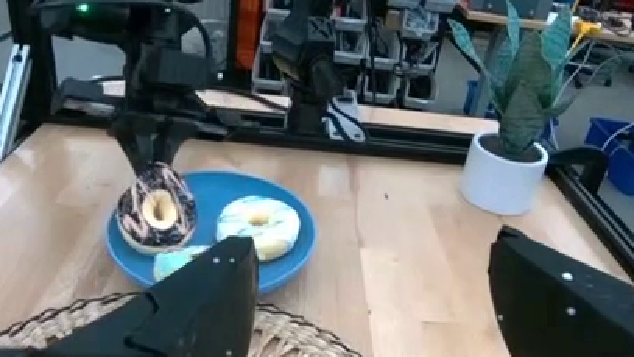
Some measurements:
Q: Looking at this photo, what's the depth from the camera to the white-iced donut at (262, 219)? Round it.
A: 0.49 metres
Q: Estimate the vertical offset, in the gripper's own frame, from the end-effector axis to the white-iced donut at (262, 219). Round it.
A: down: 0.17 metres
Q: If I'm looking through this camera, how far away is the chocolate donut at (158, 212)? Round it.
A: 0.45 metres
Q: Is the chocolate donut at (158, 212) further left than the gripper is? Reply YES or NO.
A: YES
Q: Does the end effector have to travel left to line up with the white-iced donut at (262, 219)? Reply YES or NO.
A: YES
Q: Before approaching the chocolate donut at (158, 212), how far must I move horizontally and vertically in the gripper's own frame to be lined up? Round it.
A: left: 0.16 metres, then down: 0.15 metres
